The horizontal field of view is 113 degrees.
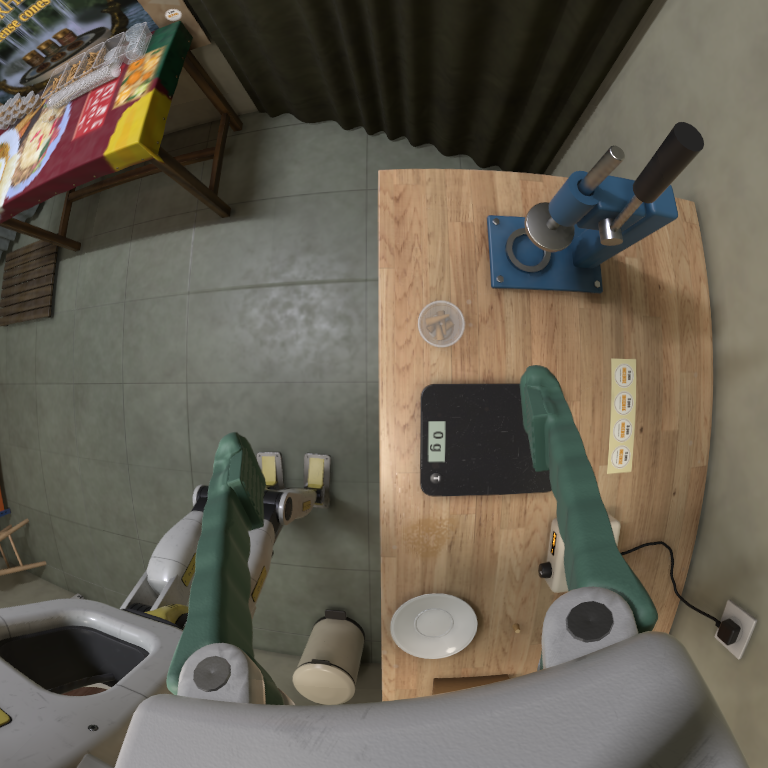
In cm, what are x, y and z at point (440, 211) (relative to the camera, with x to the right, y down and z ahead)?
(8.9, -27.3, 57.0)

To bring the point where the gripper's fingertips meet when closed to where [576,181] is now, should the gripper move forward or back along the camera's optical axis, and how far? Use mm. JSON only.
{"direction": "forward", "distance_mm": 148}

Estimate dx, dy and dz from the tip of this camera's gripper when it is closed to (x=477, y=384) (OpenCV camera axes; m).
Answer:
(0.135, -0.021, 0.380)

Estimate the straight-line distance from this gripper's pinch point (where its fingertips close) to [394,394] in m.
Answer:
0.408

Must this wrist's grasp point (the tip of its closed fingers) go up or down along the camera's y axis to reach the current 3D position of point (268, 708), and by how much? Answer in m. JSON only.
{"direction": "down", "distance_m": 0.032}

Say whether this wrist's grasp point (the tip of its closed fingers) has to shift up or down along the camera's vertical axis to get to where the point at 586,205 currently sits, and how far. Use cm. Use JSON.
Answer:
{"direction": "up", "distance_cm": 20.1}

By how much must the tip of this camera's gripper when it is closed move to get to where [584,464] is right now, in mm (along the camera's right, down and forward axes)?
(58, 2, -73)

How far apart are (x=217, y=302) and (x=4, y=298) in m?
1.754

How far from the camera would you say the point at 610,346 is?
0.555 meters

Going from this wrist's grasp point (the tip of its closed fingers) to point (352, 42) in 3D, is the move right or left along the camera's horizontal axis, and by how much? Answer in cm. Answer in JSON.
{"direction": "left", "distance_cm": 10.0}

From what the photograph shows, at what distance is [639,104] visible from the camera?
2.034 ft

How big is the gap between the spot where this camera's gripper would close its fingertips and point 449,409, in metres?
0.396

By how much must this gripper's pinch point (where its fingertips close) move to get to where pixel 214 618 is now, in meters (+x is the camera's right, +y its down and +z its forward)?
(-0.043, 0.037, -0.097)

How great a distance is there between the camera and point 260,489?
16.7 cm

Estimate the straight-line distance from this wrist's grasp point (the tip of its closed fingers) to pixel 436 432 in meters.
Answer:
0.396

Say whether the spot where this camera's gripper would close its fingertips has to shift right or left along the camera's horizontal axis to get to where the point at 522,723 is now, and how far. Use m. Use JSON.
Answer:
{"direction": "right", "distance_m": 0.018}

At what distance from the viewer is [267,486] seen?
145.3 cm

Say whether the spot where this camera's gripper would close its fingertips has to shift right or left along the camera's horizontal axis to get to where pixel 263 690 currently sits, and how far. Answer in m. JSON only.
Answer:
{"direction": "left", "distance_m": 0.026}

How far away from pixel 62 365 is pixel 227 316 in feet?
3.688

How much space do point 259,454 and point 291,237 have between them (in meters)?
0.906
